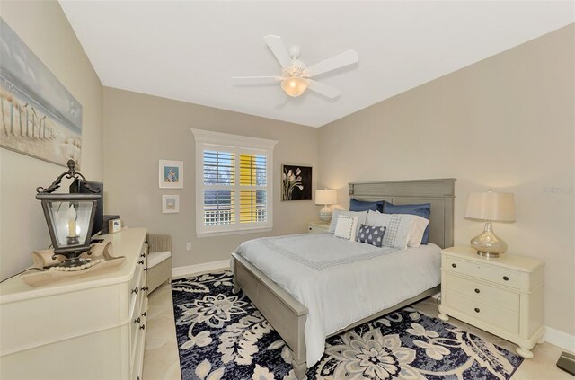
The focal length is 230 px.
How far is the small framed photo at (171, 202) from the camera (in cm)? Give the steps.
Edges: (170, 194), (170, 213)
True size: about 29.2 cm
Size in pixels = 213 - 194 = 19 px
Distance from the camera = focal length * true size / size in pixels = 230 * 29.2 / 19 = 353.5 cm
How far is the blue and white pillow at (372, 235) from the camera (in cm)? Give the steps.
Edges: (358, 231), (383, 237)
True size: about 31.1 cm
Size in pixels = sqrt((383 - 358)^2 + (237 - 231)^2) = 26 px
Distance from the camera = focal length * true size / size in pixels = 230 * 31.1 / 26 = 275.1 cm
